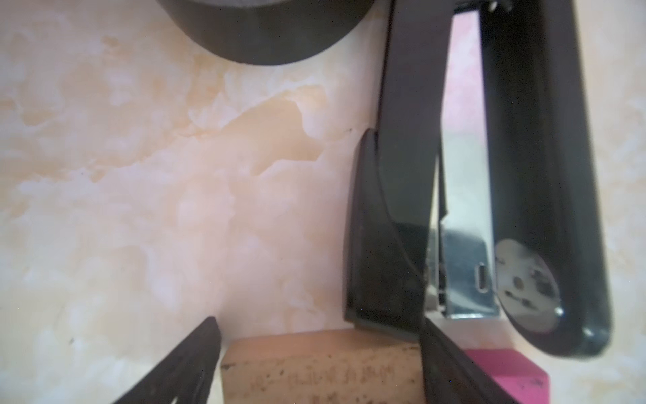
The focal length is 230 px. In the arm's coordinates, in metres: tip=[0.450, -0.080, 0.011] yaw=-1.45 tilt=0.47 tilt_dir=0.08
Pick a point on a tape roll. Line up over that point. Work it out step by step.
Tape roll: at (265, 31)
Spot straight below the gripper: (316, 328)
Error right in the picture ≈ -0.017 m
Error up in the picture ≈ 0.106 m
Picture right, in the arm's axes = (cos(yaw), sin(yaw)) = (cos(-1.45), sin(-1.45)) = (0.121, -0.993)
Picture up, in the arm's axes = (-sin(yaw), cos(yaw)) = (0.993, 0.121)
Move = error right · picture right + error up · picture up = -0.017 · (0.121, -0.993) + 0.106 · (0.993, 0.121) = (0.103, 0.030) m
Target = tip + move = (0.450, -0.080) + (0.103, 0.030) = (0.553, -0.050) m
Length of the move = √(0.103² + 0.030²) = 0.107 m
Lined up before moving (within 0.02 m)? 0.107 ≥ 0.02, so no
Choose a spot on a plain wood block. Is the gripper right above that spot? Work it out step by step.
Plain wood block: at (321, 367)
Spot straight below the gripper: (316, 328)
Error right in the picture ≈ 0.001 m
Error up in the picture ≈ -0.007 m
Picture right, in the arm's axes = (cos(yaw), sin(yaw)) = (cos(-1.45), sin(-1.45)) = (0.121, -0.993)
Picture up, in the arm's axes = (-sin(yaw), cos(yaw)) = (0.993, 0.121)
Move = error right · picture right + error up · picture up = 0.001 · (0.121, -0.993) + (-0.007) · (0.993, 0.121) = (-0.007, -0.002) m
Target = tip + move = (0.450, -0.080) + (-0.007, -0.002) = (0.443, -0.082) m
Length of the move = √((-0.007)² + (-0.002)²) = 0.007 m
Lined up (within 0.02 m)? 0.007 < 0.02, so yes
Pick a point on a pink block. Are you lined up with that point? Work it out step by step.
Pink block: at (506, 370)
Spot straight below the gripper: (316, 328)
Error right in the picture ≈ 0.071 m
Error up in the picture ≈ -0.010 m
Picture right, in the arm's axes = (cos(yaw), sin(yaw)) = (cos(-1.45), sin(-1.45)) = (0.121, -0.993)
Picture up, in the arm's axes = (-sin(yaw), cos(yaw)) = (0.993, 0.121)
Move = error right · picture right + error up · picture up = 0.071 · (0.121, -0.993) + (-0.010) · (0.993, 0.121) = (-0.001, -0.072) m
Target = tip + move = (0.450, -0.080) + (-0.001, -0.072) = (0.449, -0.152) m
Length of the move = √((-0.001)² + (-0.072)²) = 0.072 m
Lined up (within 0.02 m)? 0.072 ≥ 0.02, so no
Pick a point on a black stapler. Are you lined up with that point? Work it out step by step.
Black stapler: at (524, 175)
Spot straight below the gripper: (316, 328)
Error right in the picture ≈ 0.062 m
Error up in the picture ≈ 0.057 m
Picture right, in the arm's axes = (cos(yaw), sin(yaw)) = (cos(-1.45), sin(-1.45)) = (0.121, -0.993)
Picture up, in the arm's axes = (-sin(yaw), cos(yaw)) = (0.993, 0.121)
Move = error right · picture right + error up · picture up = 0.062 · (0.121, -0.993) + 0.057 · (0.993, 0.121) = (0.064, -0.055) m
Target = tip + move = (0.450, -0.080) + (0.064, -0.055) = (0.514, -0.135) m
Length of the move = √(0.064² + (-0.055)²) = 0.084 m
Lined up (within 0.02 m)? 0.084 ≥ 0.02, so no
